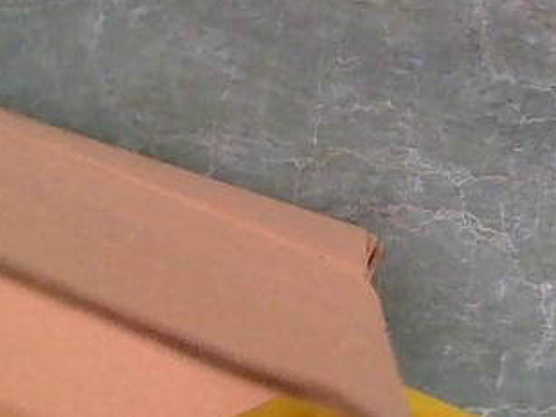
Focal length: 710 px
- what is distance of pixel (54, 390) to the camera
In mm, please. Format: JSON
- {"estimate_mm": 230}
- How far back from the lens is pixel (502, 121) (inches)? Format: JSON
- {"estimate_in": 8.7}
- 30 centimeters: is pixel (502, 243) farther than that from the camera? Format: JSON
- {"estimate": false}
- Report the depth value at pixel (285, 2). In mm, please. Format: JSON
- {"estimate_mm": 229}
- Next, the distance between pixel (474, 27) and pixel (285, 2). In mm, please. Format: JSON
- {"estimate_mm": 63}
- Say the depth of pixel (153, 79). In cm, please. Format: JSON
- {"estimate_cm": 23.3}
